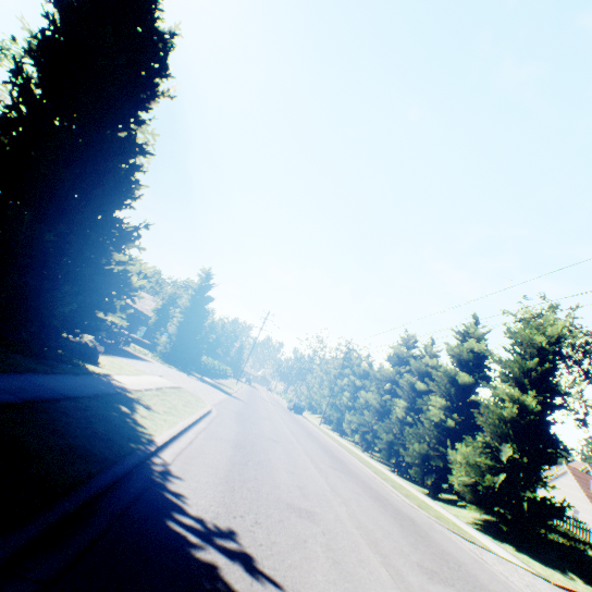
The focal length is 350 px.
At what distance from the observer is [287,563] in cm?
463

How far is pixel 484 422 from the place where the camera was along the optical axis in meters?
17.8

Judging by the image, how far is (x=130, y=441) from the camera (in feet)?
19.6

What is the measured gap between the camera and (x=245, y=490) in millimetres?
6694

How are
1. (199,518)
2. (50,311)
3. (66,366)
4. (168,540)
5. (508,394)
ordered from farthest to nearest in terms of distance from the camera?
(508,394), (66,366), (50,311), (199,518), (168,540)

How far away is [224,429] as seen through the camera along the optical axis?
39.4ft

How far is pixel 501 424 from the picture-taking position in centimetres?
1719

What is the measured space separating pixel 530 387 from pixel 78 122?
21578mm

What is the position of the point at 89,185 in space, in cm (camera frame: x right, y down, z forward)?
(-688, -367, 1107)

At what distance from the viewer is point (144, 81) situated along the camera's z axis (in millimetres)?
11999

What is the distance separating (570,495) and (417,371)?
141 feet

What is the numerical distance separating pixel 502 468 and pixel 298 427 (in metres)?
14.7

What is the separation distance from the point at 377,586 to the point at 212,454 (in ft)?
14.0

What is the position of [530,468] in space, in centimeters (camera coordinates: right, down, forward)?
(1022, 755, 1622)

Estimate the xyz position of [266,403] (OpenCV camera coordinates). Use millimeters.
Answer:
(-3609, 12371, 40719)

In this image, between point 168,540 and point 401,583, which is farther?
point 401,583

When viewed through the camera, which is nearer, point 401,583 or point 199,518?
point 199,518

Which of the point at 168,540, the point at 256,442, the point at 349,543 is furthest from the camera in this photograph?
the point at 256,442

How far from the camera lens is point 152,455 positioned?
6198mm

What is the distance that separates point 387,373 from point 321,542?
95.0ft

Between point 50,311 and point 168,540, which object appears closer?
point 168,540

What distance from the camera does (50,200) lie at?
31.6 ft

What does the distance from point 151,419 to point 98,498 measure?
436 cm
